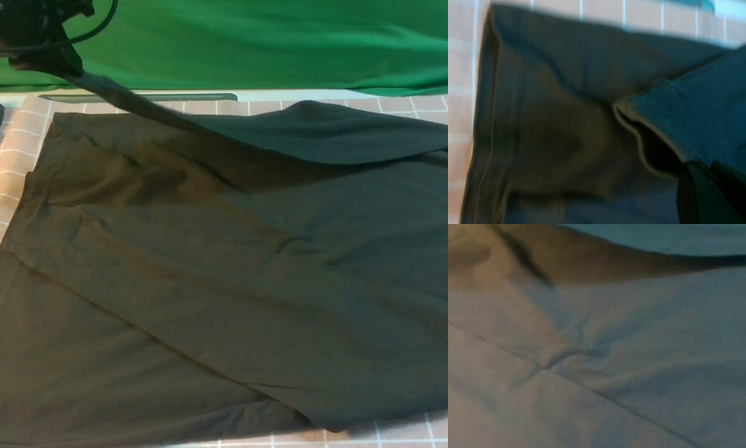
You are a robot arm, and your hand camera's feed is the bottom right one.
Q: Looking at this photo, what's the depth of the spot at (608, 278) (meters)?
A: The camera is 0.519 meters from the spot at (608, 278).
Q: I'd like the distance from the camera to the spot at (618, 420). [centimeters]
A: Looks like 41.5 centimeters.
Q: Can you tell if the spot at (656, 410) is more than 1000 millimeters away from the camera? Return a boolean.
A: False
